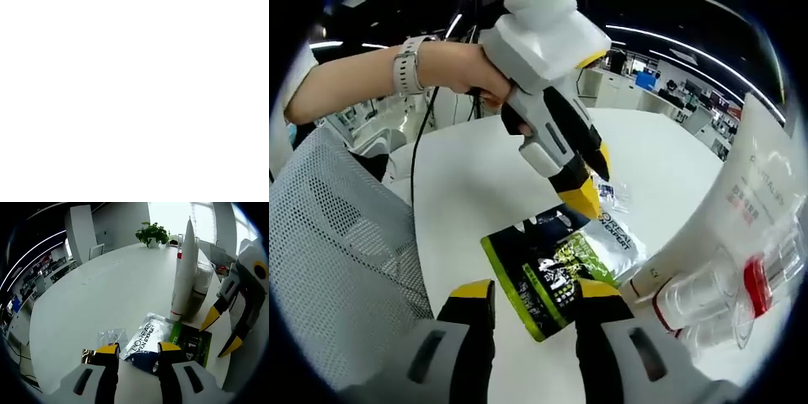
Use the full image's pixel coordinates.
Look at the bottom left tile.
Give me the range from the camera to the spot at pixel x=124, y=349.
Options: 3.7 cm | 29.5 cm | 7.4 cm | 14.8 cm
14.8 cm
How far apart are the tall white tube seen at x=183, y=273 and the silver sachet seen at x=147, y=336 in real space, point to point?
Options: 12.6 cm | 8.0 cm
12.6 cm
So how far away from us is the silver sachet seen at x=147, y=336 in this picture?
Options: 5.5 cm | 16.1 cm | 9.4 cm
16.1 cm
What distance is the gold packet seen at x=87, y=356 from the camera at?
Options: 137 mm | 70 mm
137 mm
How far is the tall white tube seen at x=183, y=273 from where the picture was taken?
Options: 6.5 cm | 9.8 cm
9.8 cm
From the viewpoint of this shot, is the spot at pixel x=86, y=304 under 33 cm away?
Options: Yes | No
Yes
